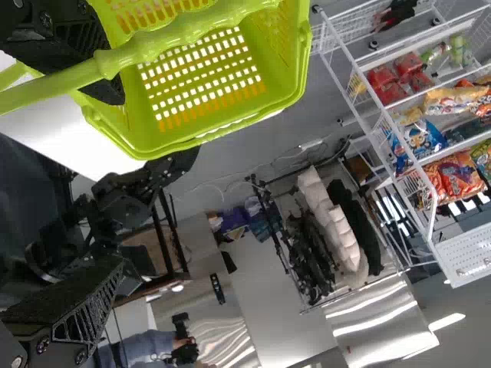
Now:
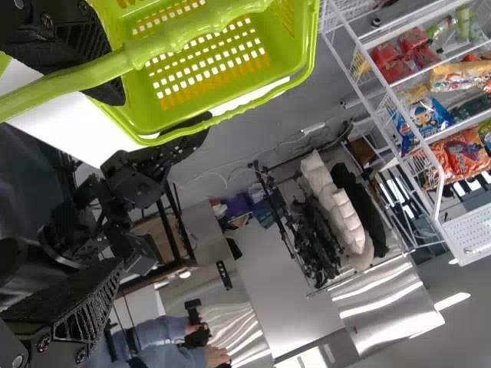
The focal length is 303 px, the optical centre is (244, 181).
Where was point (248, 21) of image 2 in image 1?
[245, 49]
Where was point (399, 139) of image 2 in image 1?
[394, 158]
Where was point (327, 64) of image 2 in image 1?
[325, 83]
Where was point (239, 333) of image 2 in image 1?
[231, 349]
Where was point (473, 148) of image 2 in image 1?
[466, 170]
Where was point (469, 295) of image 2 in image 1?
[463, 316]
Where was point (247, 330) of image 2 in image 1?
[239, 346]
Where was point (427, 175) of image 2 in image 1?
[421, 196]
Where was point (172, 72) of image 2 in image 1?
[171, 95]
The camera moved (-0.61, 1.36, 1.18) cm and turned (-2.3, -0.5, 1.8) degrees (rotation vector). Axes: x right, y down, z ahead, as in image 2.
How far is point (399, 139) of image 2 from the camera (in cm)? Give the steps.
Same point in image 1: (394, 158)
Lens distortion: small
With the camera's turn undone = (394, 158) rotated by (2.3, 0.5, -1.8) degrees = (397, 141)
Disparity in x = 397 - 399 = -2 px, too small to triangulate
Depth by eye ~ 140.5 cm
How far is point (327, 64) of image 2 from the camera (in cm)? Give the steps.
Same point in image 1: (325, 83)
Lens distortion: small
With the camera's turn undone = (325, 83) rotated by (2.3, 0.5, -1.8) degrees = (326, 67)
Disparity in y = 67 - 64 = 3 px, too small to triangulate
Depth by eye ~ 228.5 cm
